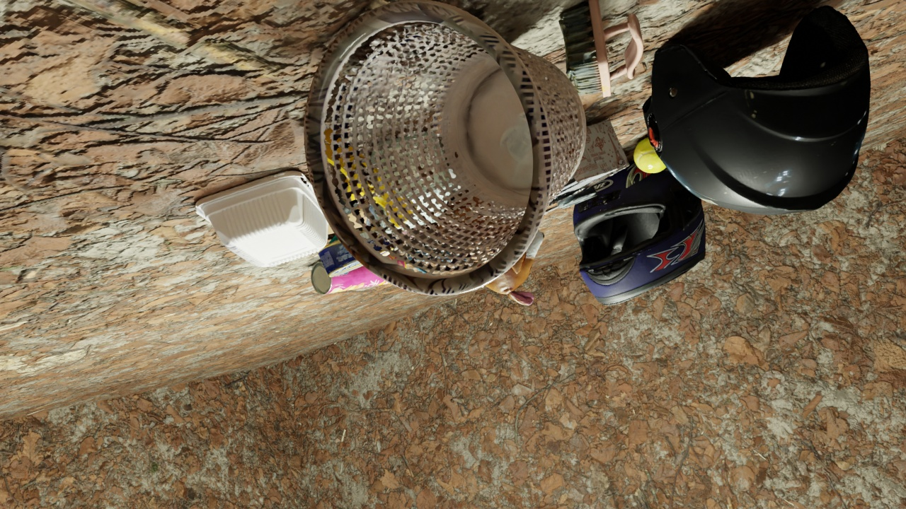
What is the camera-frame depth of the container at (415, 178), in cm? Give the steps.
Opposite edges: (402, 128), (402, 232)
True size parallel to the image plane ≈ 13.0 cm
Apparent size = 232 - 128 = 104 px
Focal length ≈ 650 px
Depth = focal length × true size / apparent size = 650 × 13.0 / 104 = 81.2 cm
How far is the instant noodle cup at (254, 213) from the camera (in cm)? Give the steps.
Opposite edges: (218, 237), (319, 205)
True size parallel to the image plane ≈ 13.6 cm
Apparent size = √((319 - 218)² + (237 - 205)²) = 106 px
Depth = focal length × true size / apparent size = 650 × 13.6 / 106 = 83.4 cm
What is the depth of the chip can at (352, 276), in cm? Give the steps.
Opposite edges: (311, 275), (386, 283)
True size parallel to the image plane ≈ 16.0 cm
Apparent size = √((386 - 311)² + (283 - 275)²) = 75 px
Depth = focal length × true size / apparent size = 650 × 16.0 / 75 = 138.7 cm
